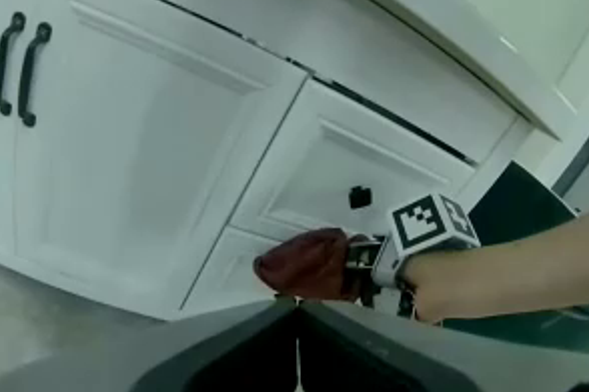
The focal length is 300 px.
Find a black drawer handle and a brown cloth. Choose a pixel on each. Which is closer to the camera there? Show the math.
Black drawer handle: at (41, 31), depth: about 23.5 cm
Brown cloth: at (309, 265), depth: about 39.2 cm
Compare the depths: 23.5 < 39.2
Closer to the camera: black drawer handle
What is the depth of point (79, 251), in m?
0.377
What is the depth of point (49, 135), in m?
0.291
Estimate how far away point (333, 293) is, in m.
0.382
